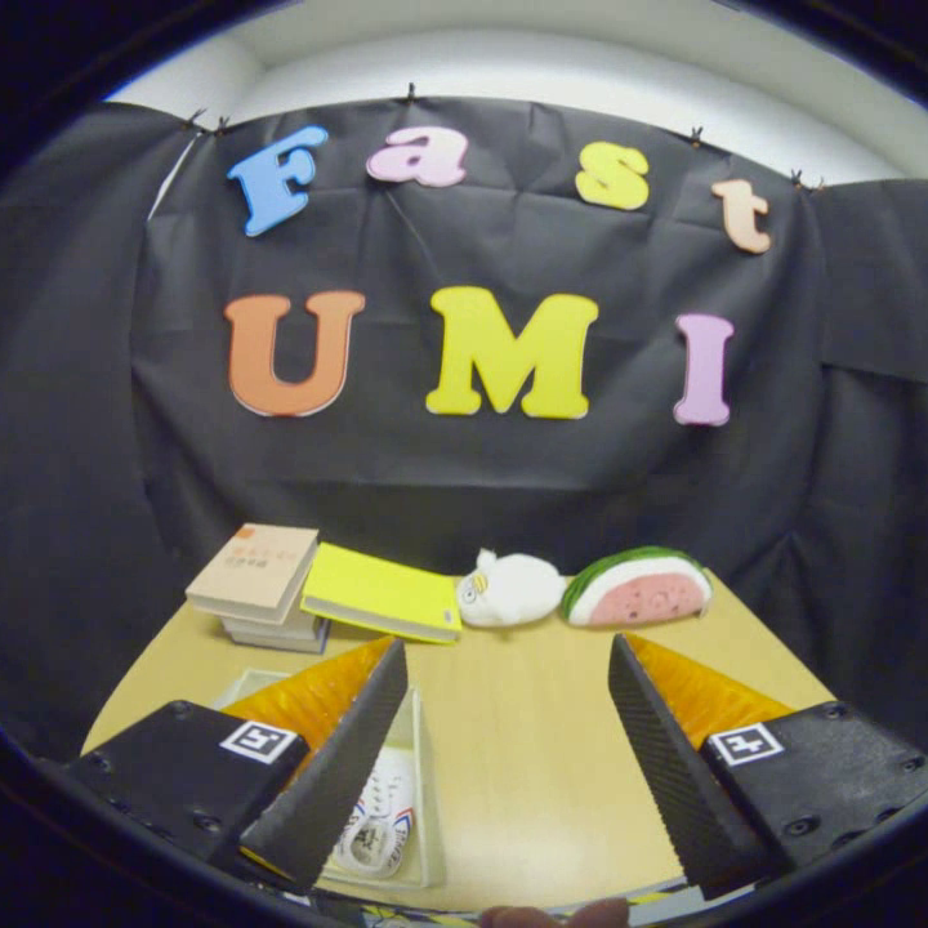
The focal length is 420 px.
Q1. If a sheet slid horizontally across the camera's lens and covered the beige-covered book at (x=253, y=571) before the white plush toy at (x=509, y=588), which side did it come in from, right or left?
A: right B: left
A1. B: left

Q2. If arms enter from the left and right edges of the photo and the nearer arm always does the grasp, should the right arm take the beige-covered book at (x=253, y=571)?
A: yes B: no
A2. B: no

